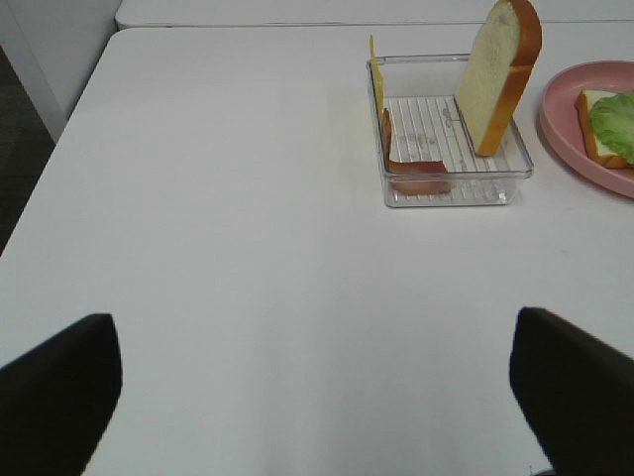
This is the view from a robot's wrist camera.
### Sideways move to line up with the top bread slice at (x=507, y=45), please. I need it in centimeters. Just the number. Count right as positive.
+18.0

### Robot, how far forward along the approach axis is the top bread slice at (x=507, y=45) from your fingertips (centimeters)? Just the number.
37.0

